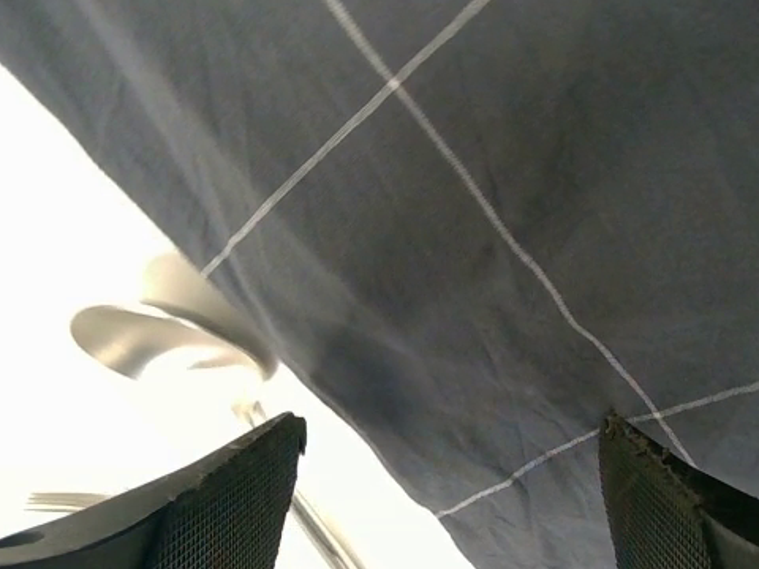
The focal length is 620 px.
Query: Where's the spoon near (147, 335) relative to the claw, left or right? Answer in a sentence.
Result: From the hand's current position, the spoon near (147, 335) is to the left.
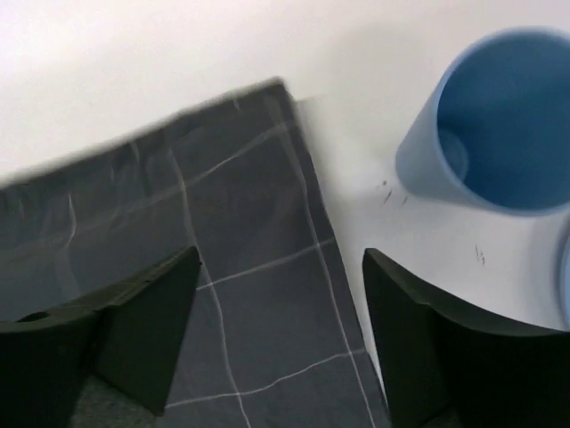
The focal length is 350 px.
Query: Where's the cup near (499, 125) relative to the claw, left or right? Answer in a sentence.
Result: From the hand's current position, the cup near (499, 125) is to the right.
